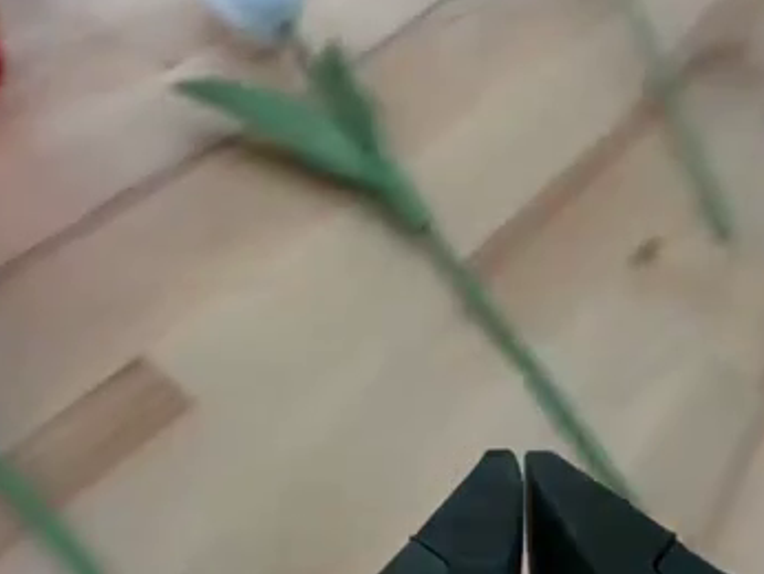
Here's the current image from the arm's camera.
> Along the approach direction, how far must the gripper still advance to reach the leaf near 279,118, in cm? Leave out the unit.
16.7
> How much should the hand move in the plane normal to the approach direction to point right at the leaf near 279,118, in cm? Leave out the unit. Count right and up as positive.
-7.4, 4.8
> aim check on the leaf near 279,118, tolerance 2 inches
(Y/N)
N
